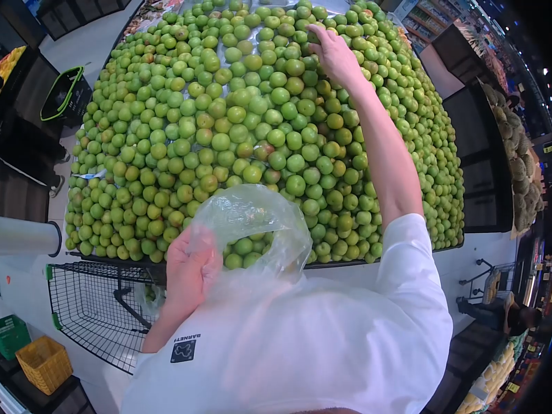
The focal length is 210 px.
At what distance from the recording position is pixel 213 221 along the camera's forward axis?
0.776 ft

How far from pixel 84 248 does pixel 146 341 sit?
0.331m

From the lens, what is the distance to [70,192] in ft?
1.286

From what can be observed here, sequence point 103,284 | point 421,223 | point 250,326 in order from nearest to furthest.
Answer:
point 250,326, point 421,223, point 103,284

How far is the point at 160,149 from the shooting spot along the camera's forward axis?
411mm

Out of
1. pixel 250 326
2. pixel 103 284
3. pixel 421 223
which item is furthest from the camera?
pixel 103 284

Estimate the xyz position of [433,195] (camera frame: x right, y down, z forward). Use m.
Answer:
(0.501, -0.040, 0.533)

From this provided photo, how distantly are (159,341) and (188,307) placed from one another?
120 millimetres

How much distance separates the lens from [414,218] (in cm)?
26.1

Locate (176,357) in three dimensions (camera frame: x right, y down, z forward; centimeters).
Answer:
(-11.5, 18.3, 18.7)

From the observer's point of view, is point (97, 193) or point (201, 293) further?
point (97, 193)

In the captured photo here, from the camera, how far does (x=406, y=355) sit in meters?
0.143

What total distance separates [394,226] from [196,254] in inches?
10.68

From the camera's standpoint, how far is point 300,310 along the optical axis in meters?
0.249

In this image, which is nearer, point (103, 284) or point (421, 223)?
point (421, 223)

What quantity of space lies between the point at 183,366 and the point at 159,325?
133mm

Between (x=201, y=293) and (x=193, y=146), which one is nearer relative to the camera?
(x=201, y=293)

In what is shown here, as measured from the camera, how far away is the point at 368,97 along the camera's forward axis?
300 mm

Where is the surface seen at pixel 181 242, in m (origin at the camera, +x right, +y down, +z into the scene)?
(-0.125, 0.047, 0.260)

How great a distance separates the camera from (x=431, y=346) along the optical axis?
0.137 m

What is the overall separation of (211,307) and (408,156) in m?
0.388

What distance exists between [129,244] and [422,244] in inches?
22.55

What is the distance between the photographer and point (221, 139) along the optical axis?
0.408 m
